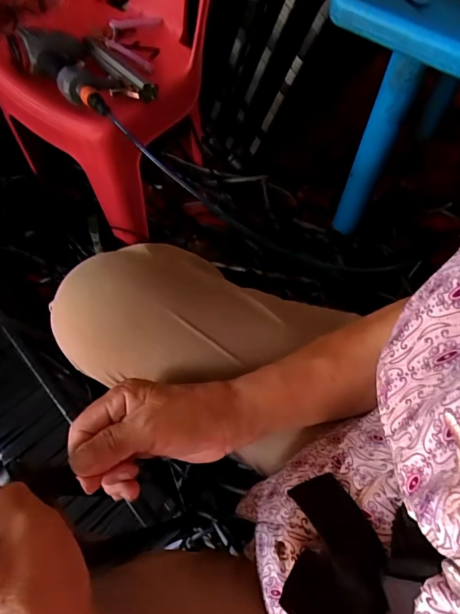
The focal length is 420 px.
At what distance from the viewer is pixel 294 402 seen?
0.315m

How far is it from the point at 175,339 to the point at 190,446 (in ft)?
0.281

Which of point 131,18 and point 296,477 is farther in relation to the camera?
point 131,18

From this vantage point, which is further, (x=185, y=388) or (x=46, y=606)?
(x=185, y=388)

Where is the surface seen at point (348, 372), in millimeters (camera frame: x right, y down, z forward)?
(89, 49, 315)

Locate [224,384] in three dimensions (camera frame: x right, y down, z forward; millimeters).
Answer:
(-4, 57, 311)

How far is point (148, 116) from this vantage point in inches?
28.50

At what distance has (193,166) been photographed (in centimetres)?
106.8

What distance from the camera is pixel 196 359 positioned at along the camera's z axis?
339 millimetres

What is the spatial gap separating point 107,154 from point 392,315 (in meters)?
0.586

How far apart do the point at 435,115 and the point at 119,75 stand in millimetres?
803

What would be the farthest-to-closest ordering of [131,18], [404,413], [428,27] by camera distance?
[131,18], [428,27], [404,413]

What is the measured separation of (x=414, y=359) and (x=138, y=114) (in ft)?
2.174

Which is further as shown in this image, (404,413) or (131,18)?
(131,18)

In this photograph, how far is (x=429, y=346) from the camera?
0.705ft

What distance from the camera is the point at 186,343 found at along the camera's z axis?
1.103ft

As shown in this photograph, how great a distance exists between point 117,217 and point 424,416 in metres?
0.775

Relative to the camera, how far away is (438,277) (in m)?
0.234

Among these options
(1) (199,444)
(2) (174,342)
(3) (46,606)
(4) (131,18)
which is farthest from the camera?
(4) (131,18)

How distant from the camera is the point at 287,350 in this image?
35.0cm

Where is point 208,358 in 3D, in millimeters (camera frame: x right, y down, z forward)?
(-18, 42, 339)

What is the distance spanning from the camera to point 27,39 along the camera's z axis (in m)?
0.726

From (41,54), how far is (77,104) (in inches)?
5.94
